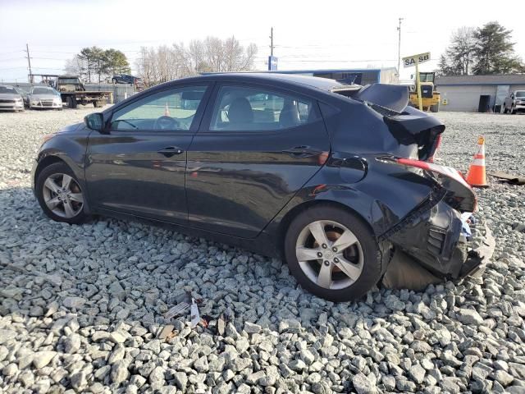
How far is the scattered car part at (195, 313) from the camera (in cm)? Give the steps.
Edge pixels: (193, 297), (195, 326)
Real span ≈ 20.2 cm
Span in pixels = √((195 - 193)² + (326 - 297)²) = 29 px
Focal length ≈ 430 px
Distance from the camera = focal length × real span / span in pixels = 430 × 20.2 / 29 = 299.5 cm
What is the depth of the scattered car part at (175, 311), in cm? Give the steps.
Edge pixels: (164, 317), (188, 304)
Real span ≈ 19.8 cm
Span in pixels = √((188 - 164)² + (317 - 304)²) = 27 px
Distance from the camera = focal length × real span / span in pixels = 430 × 19.8 / 27 = 315.3 cm
